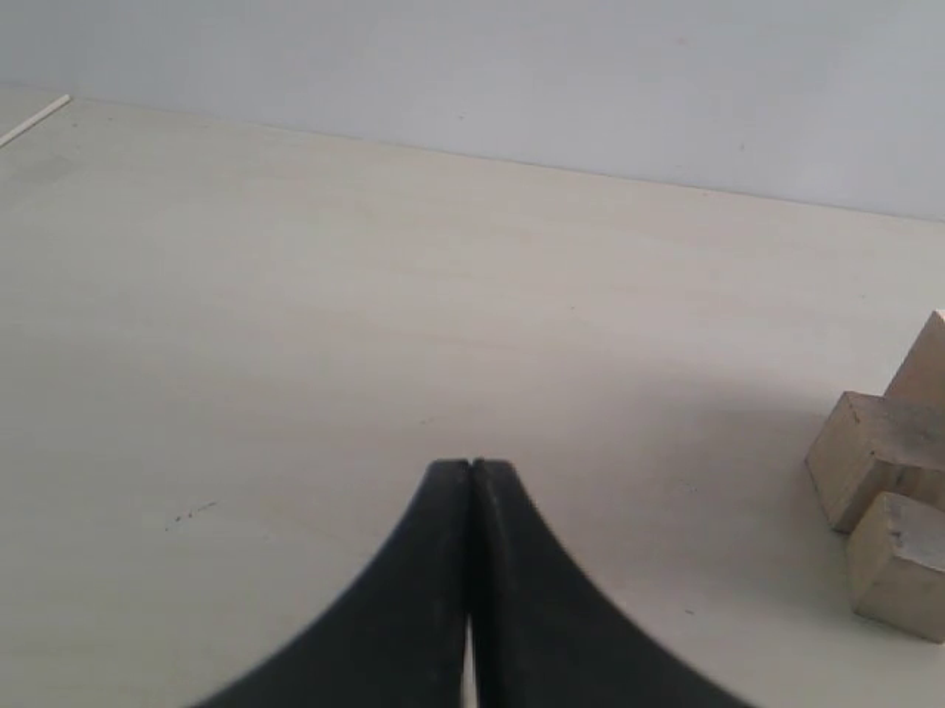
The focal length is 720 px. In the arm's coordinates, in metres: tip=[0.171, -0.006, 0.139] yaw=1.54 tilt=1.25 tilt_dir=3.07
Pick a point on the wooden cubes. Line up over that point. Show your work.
Wooden cubes: at (871, 456)
Going straight down, the gripper lands: below the picture
Error right in the picture ~ 0.197 m
Error up in the picture ~ 0.145 m
Picture right, in the arm's axes = (cos(yaw), sin(yaw)) = (cos(1.54), sin(1.54)) = (0.031, 1.000)
Picture up, in the arm's axes = (-sin(yaw), cos(yaw)) = (-1.000, 0.031)
Move = error right * picture right + error up * picture up = 0.197 * (0.031, 1.000) + 0.145 * (-1.000, 0.031) = (-0.139, 0.201) m
Goal = tip + move = (0.171, -0.006) + (-0.139, 0.201) = (0.032, 0.195) m
Length of the move = sqrt((-0.139)**2 + 0.201**2) = 0.244 m
Already lined up (within 0.02 m)? 0.244 >= 0.02, so no
